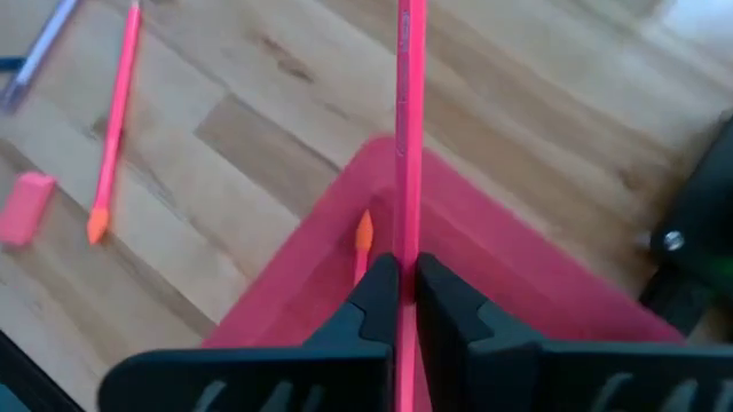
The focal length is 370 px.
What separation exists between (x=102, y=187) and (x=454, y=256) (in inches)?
9.67

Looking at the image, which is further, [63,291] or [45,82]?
[45,82]

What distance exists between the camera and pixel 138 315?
0.244 m

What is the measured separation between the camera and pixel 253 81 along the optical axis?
0.266 meters

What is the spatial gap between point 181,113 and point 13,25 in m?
0.155

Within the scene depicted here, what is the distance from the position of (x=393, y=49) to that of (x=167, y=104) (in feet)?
0.550

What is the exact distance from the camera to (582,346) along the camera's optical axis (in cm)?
3.7

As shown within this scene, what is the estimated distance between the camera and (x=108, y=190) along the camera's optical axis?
0.839 ft

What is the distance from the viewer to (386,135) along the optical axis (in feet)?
0.840

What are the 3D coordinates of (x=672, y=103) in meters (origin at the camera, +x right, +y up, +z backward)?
(0.205, 0.071, -0.252)

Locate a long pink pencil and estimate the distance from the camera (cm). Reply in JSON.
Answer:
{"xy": [409, 136], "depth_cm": 10.4}

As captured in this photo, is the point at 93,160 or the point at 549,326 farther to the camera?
the point at 93,160

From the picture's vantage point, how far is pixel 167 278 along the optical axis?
0.810 feet

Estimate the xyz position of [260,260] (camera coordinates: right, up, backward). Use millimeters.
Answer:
(-76, -36, -246)

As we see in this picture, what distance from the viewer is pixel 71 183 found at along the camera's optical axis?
0.851 feet

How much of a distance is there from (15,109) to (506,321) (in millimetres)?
364

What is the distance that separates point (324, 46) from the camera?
0.268 m
